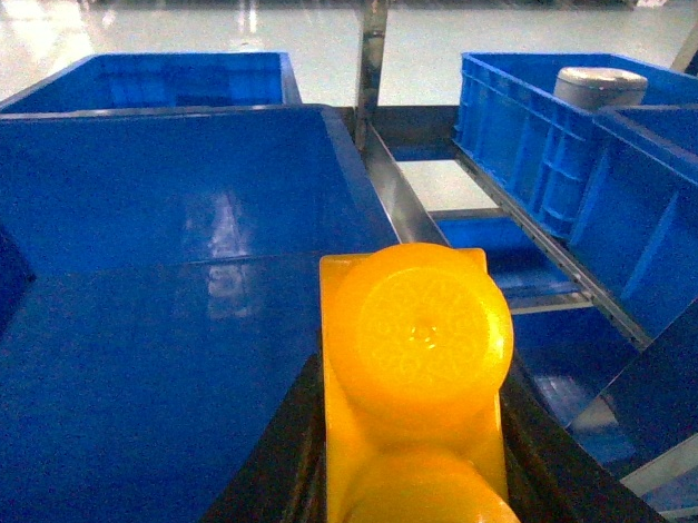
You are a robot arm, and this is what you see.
Of pixel 135,344 and the yellow block seen at 419,341, the one nearer the lens is the yellow block seen at 419,341.
For pixel 28,272 versus pixel 267,85, closer to the camera is pixel 28,272.
The camera's distance to pixel 5,322 comes out to 43 cm.
In terms of distance to the camera, between pixel 109,418 and pixel 127,318 the larger belongs to pixel 127,318.
The distance between the lens and pixel 617,206 is 48 cm.
Measured in 3D, the distance from pixel 109,418 to the yellow block seen at 419,341 is 37 cm.
